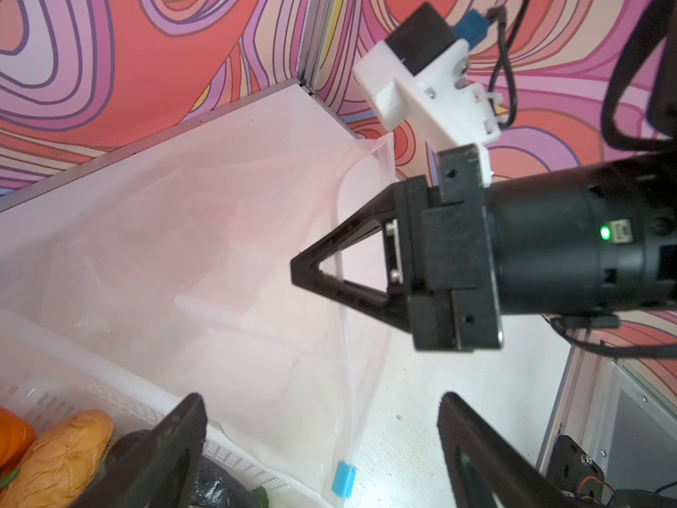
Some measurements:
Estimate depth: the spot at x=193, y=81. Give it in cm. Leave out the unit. 45.3
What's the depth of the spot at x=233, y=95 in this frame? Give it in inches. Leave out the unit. 21.1
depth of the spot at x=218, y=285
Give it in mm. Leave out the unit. 373
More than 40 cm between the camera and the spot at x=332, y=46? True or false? True
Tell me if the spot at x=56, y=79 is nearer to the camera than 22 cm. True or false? False
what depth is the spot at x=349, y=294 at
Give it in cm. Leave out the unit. 15.4
